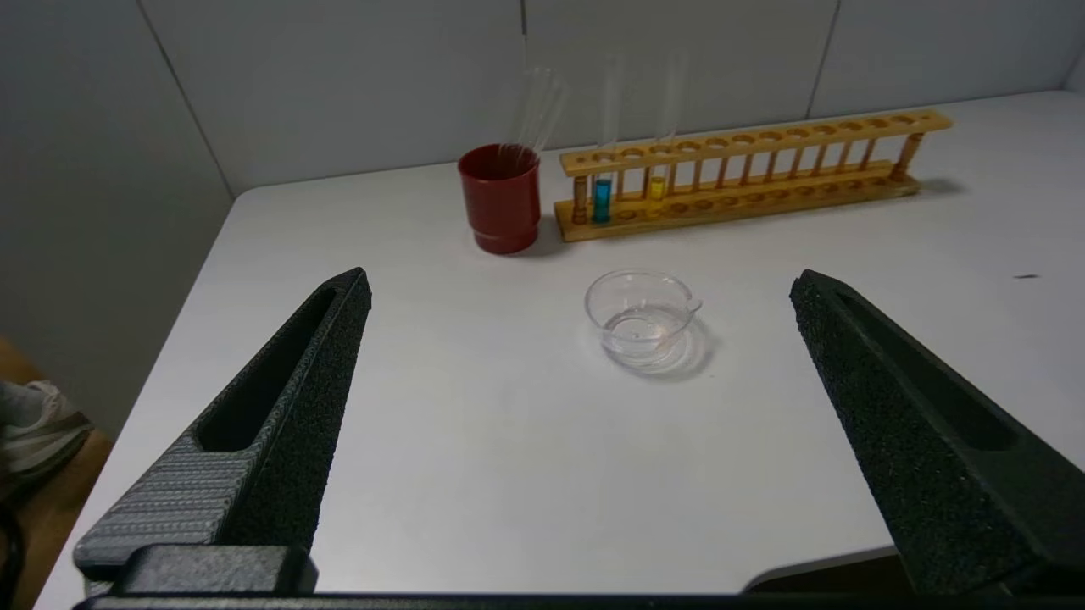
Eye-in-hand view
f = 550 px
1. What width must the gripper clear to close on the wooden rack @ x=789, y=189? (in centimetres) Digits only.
8.8
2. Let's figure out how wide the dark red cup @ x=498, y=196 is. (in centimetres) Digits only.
7.0
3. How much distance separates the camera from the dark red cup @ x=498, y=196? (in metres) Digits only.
0.512
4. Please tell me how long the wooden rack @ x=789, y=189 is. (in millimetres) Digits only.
374
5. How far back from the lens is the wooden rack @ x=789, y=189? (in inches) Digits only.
23.1
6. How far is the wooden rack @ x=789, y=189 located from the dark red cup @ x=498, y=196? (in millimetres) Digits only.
317
